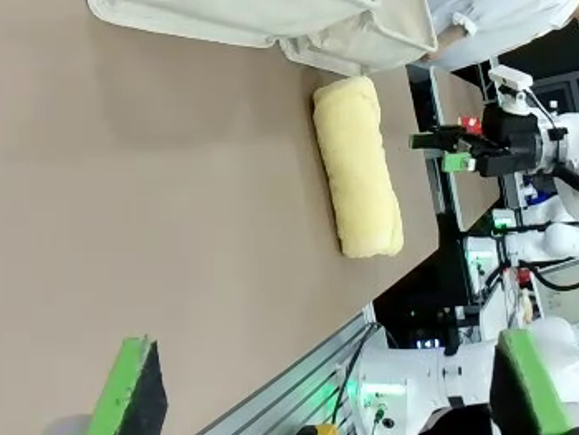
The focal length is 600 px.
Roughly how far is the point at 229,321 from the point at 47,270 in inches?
7.53

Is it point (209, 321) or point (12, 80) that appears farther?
point (209, 321)

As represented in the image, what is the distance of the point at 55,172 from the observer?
0.35 meters

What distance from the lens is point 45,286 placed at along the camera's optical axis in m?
0.33

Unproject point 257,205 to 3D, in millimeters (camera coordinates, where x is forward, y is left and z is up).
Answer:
(565, 30, 11)

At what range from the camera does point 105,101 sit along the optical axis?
399 millimetres

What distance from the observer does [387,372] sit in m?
1.04

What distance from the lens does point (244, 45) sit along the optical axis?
0.58 metres

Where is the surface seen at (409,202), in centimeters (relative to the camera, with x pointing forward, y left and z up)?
(102.9, -20.8, 2.5)

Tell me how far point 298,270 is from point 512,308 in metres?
2.28

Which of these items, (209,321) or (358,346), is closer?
(209,321)

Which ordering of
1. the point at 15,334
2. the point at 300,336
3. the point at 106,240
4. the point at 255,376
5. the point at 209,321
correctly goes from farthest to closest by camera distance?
the point at 300,336
the point at 255,376
the point at 209,321
the point at 106,240
the point at 15,334

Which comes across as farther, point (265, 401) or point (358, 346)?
point (358, 346)

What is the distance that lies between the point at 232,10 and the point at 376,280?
471 mm

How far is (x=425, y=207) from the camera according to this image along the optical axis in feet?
3.73

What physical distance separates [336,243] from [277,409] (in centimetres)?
26.5

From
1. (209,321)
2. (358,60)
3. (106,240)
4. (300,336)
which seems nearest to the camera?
(106,240)

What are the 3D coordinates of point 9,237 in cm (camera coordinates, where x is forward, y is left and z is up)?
(31.3, 15.7, -1.3)

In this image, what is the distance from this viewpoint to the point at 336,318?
688mm

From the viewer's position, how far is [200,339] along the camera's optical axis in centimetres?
45.7

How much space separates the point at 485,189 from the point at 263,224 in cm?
215.2

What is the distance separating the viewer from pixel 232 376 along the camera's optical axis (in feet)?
1.59

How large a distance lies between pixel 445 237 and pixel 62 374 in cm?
185.3
